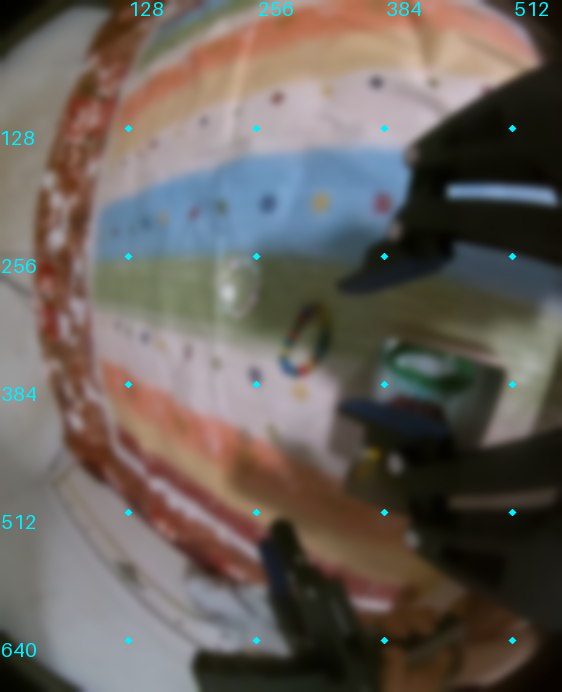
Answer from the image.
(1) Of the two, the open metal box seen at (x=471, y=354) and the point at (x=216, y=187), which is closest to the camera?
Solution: That's the open metal box seen at (x=471, y=354).
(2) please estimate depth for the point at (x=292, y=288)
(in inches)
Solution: 10.3 in from the camera.
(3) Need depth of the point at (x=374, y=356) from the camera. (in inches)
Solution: The camera is 9.2 in from the point at (x=374, y=356).
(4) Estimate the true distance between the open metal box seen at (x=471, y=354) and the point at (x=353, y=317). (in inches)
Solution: Estimated: 4.7 in.
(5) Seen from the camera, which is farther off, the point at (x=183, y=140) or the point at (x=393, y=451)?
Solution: The point at (x=183, y=140) is further away.
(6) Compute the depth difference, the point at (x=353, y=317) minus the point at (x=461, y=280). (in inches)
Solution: It's 2.4 in farther away.
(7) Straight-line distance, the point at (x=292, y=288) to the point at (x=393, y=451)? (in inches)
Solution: Somewhere around 8.1 in.
